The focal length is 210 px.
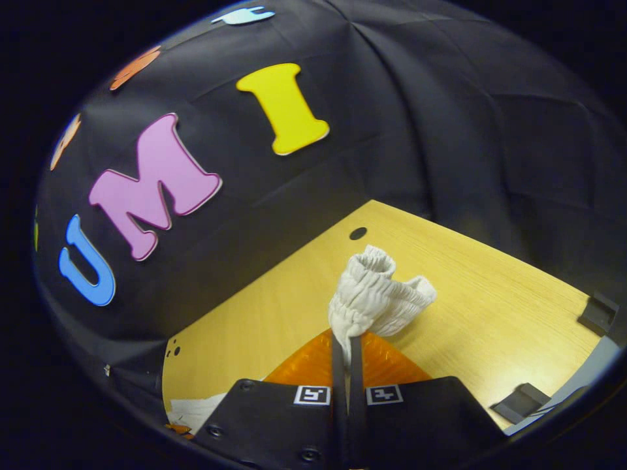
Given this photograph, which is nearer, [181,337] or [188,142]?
[188,142]

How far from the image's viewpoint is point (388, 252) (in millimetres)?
451

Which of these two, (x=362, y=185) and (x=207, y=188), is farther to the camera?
(x=362, y=185)

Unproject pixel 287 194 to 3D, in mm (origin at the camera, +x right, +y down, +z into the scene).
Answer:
(-76, -132, 590)

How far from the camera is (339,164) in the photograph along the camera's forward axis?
60.6 cm

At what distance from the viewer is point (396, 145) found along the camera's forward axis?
600 millimetres

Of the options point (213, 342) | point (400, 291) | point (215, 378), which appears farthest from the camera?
point (213, 342)

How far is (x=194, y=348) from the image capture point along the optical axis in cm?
54.1

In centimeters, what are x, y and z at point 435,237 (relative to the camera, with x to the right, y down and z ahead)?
(26.0, 0.4, 39.5)

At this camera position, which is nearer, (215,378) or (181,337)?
(215,378)

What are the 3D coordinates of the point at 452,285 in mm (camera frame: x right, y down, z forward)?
(224, 94, 276)

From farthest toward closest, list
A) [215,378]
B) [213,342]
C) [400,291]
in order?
[213,342] → [215,378] → [400,291]

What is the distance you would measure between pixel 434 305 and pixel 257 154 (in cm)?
55.2

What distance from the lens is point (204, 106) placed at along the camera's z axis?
39.3cm

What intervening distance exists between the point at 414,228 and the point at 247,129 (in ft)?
1.681

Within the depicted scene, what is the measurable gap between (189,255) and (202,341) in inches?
12.98

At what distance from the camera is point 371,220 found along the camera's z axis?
60.3cm

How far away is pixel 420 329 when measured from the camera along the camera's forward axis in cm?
25.0

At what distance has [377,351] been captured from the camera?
97 mm

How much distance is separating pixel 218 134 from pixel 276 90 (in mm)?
200

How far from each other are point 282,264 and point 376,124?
60.8 cm

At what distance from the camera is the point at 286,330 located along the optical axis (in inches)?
16.33

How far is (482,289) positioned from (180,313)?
2.906 ft
